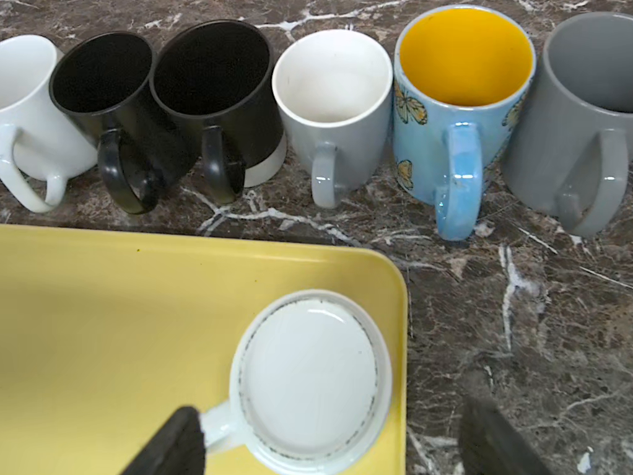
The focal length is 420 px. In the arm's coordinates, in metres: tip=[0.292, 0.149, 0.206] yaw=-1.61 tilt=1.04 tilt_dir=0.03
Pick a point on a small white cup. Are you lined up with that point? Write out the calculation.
Small white cup: at (307, 402)
Going straight down, the gripper lands at: (358, 445)
Error right in the image ≈ -0.024 m
Error up in the image ≈ 0.017 m
Image right, in the arm's axes = (cos(yaw), sin(yaw)) = (cos(-1.61), sin(-1.61)) = (-0.039, -0.999)
Image up, in the arm's axes = (-sin(yaw), cos(yaw)) = (0.999, -0.039)
Move = error right × image right + error up × image up = -0.024 × (-0.039, -0.999) + 0.017 × (0.999, -0.039) = (0.018, 0.023) m
Target = tip + move = (0.292, 0.149) + (0.018, 0.023) = (0.310, 0.172) m
Distance to move = √(0.018² + 0.023²) = 0.029 m
Lined up (within 0.02 m)? 0.029 ≥ 0.02, so no
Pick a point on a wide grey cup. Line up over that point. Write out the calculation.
Wide grey cup: at (613, 80)
Going straight down, the gripper lands at: (358, 445)
Error right in the image ≈ 0.183 m
Error up in the image ≈ 0.201 m
Image right, in the arm's axes = (cos(yaw), sin(yaw)) = (cos(-1.61), sin(-1.61)) = (-0.039, -0.999)
Image up, in the arm's axes = (-sin(yaw), cos(yaw)) = (0.999, -0.039)
Move = error right × image right + error up × image up = 0.183 × (-0.039, -0.999) + 0.201 × (0.999, -0.039) = (0.194, -0.191) m
Target = tip + move = (0.292, 0.149) + (0.194, -0.191) = (0.486, -0.042) m
Distance to move = √(0.194² + (-0.191)²) = 0.272 m
Already lined up (within 0.02 m)? 0.272 ≥ 0.02, so no
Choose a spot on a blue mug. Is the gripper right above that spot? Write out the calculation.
Blue mug: at (464, 59)
Going straight down, the gripper lands at: (358, 445)
Error right in the image ≈ 0.085 m
Error up in the image ≈ 0.223 m
Image right, in the arm's axes = (cos(yaw), sin(yaw)) = (cos(-1.61), sin(-1.61)) = (-0.039, -0.999)
Image up, in the arm's axes = (-sin(yaw), cos(yaw)) = (0.999, -0.039)
Move = error right × image right + error up × image up = 0.085 × (-0.039, -0.999) + 0.223 × (0.999, -0.039) = (0.219, -0.094) m
Target = tip + move = (0.292, 0.149) + (0.219, -0.094) = (0.511, 0.055) m
Distance to move = √(0.219² + (-0.094)²) = 0.238 m
Lined up (within 0.02 m)? 0.238 ≥ 0.02, so no
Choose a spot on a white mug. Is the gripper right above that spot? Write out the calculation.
White mug: at (2, 90)
Going straight down, the gripper lands at: (358, 445)
Error right in the image ≈ -0.293 m
Error up in the image ≈ 0.247 m
Image right, in the arm's axes = (cos(yaw), sin(yaw)) = (cos(-1.61), sin(-1.61)) = (-0.039, -0.999)
Image up, in the arm's axes = (-sin(yaw), cos(yaw)) = (0.999, -0.039)
Move = error right × image right + error up × image up = -0.293 × (-0.039, -0.999) + 0.247 × (0.999, -0.039) = (0.258, 0.283) m
Target = tip + move = (0.292, 0.149) + (0.258, 0.283) = (0.550, 0.432) m
Distance to move = √(0.258² + 0.283²) = 0.383 m
Lined up (within 0.02 m)? 0.383 ≥ 0.02, so no
